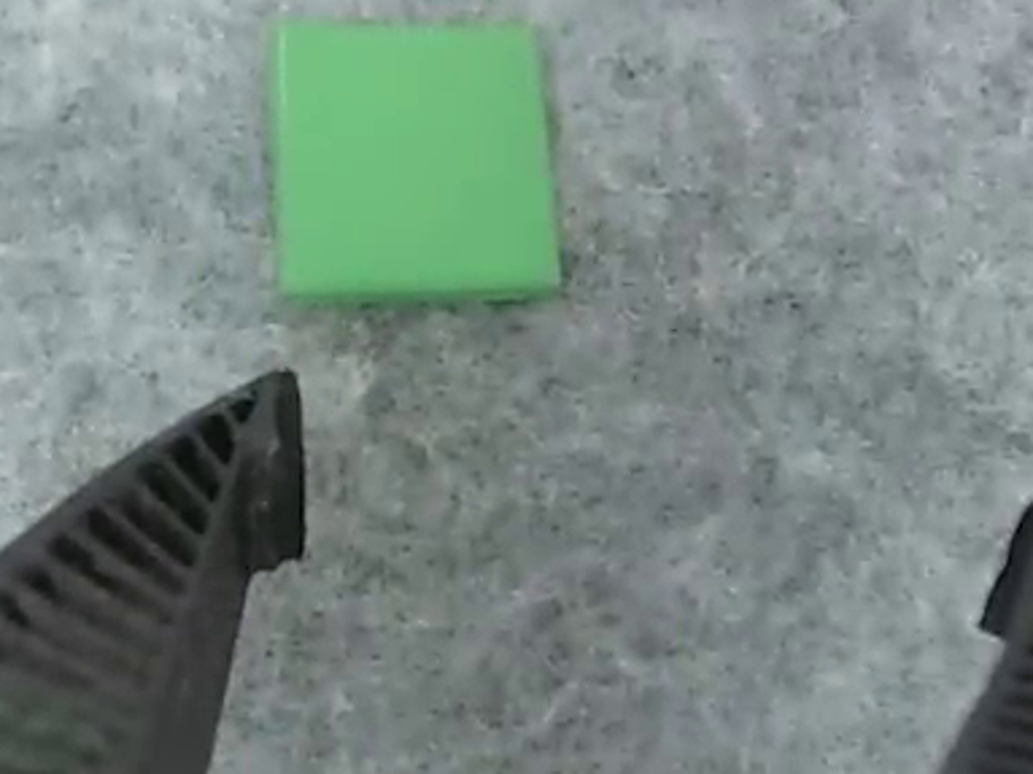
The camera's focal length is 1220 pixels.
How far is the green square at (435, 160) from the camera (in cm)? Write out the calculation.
Physical size ≈ 3.7 cm
Edges: (273, 160), (551, 160)
Apparent size = 551 - 273 = 278 px
Distance from the camera = focal length × physical size / apparent size = 1220 × 3.7 / 278 = 16.2 cm
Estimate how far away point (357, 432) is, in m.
0.156
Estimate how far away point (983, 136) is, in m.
0.183
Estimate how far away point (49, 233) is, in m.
0.156
